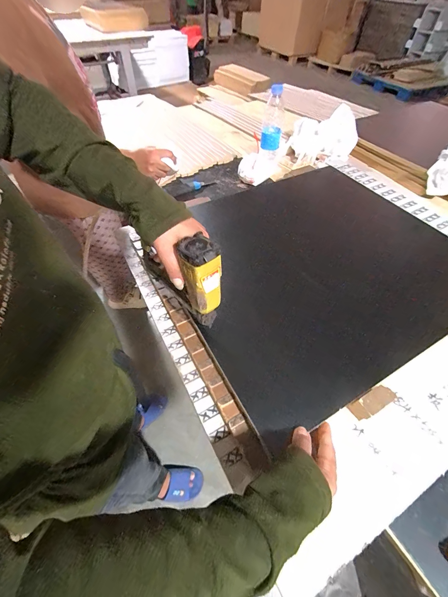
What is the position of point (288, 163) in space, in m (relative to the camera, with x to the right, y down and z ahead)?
(0.216, -0.450, 0.866)

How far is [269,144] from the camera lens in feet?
2.627

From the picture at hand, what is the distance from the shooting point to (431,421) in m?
0.372

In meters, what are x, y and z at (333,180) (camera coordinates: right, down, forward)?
(0.312, -0.335, 0.738)

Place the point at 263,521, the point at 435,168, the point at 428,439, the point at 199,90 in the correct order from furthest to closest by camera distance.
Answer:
the point at 199,90, the point at 435,168, the point at 428,439, the point at 263,521

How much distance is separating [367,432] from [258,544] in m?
0.233

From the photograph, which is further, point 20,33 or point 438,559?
point 20,33

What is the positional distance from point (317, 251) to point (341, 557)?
2.215 ft

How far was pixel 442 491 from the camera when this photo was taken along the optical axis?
339 millimetres

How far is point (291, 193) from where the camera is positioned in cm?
77.7

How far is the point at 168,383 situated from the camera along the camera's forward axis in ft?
4.046

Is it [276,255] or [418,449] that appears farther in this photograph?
[276,255]

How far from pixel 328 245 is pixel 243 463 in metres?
0.634

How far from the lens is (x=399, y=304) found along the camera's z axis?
69.3 cm

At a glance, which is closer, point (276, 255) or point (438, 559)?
point (438, 559)

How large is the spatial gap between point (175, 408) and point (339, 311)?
2.727 feet

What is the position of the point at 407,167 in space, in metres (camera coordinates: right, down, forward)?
(0.565, -0.403, 0.797)

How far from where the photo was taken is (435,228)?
60.0 centimetres

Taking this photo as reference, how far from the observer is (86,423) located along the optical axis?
0.319 meters

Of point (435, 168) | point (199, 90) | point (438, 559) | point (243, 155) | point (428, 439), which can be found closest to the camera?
point (438, 559)

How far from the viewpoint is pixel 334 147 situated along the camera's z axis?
0.841 metres

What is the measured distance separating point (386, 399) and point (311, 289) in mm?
484

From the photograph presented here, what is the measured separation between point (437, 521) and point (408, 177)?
0.874 meters
